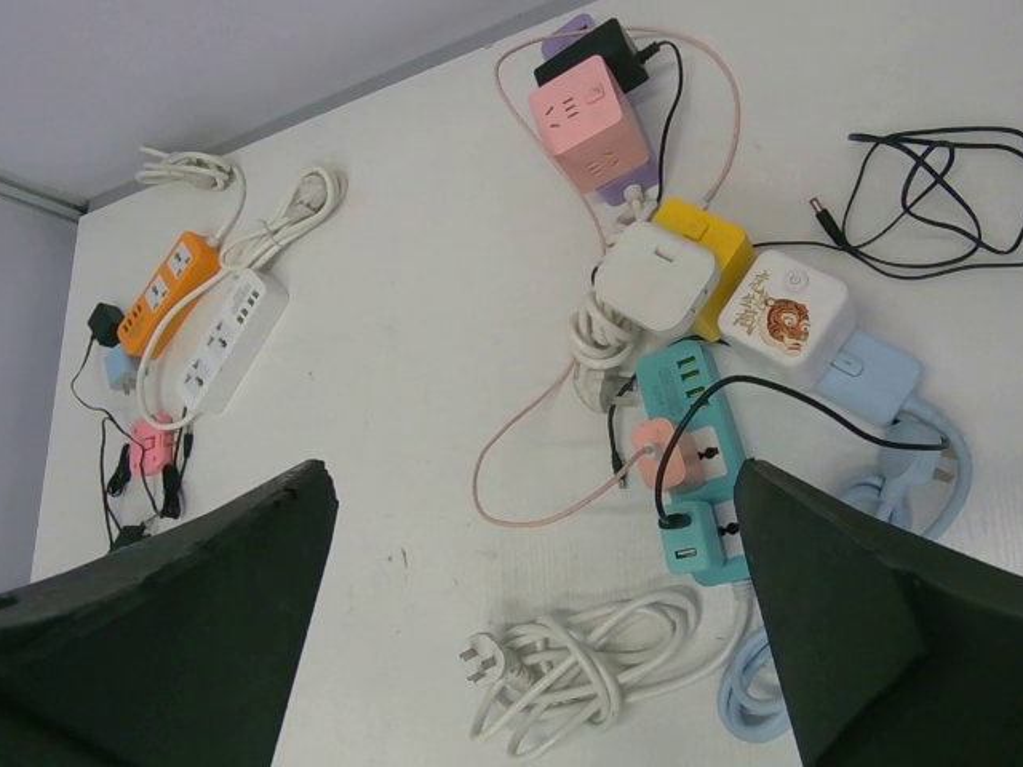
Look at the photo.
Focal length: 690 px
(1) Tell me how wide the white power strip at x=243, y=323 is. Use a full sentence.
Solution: The estimated width of the white power strip at x=243, y=323 is 6 centimeters.
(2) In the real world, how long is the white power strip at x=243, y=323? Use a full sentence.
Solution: The object referred to as the white power strip at x=243, y=323 is roughly 16 centimeters long.
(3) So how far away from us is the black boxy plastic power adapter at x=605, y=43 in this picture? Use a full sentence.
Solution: Seen from the camera, the black boxy plastic power adapter at x=605, y=43 lies at a depth of 49 centimeters.
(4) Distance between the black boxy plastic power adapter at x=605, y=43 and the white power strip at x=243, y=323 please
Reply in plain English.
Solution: Straight-line distance, the black boxy plastic power adapter at x=605, y=43 to the white power strip at x=243, y=323: 44 centimeters.
